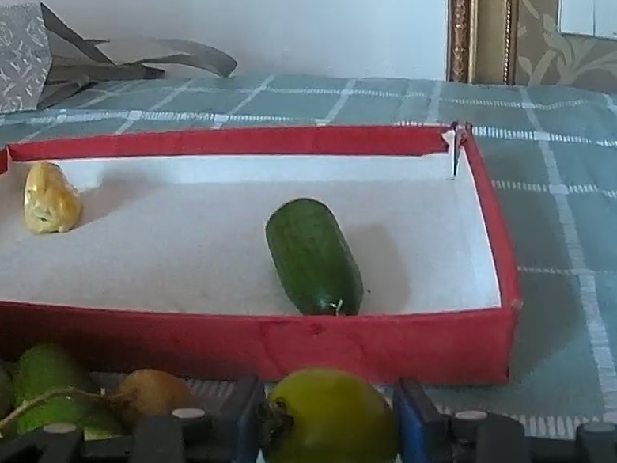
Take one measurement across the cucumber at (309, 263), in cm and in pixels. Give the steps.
Actual size: about 3.2 cm
Edge pixels: (279, 277), (348, 246)
Apparent size = sqrt((348 - 279)^2 + (277 - 246)^2) = 76 px
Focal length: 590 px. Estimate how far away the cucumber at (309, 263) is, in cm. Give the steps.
Depth = focal length * actual size / apparent size = 590 * 3.2 / 76 = 24.8 cm
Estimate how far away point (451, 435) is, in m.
0.10
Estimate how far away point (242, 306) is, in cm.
25.6
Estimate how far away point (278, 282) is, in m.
0.27
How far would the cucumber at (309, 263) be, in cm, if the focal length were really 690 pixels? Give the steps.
Depth = focal length * actual size / apparent size = 690 * 3.2 / 76 = 29.1 cm
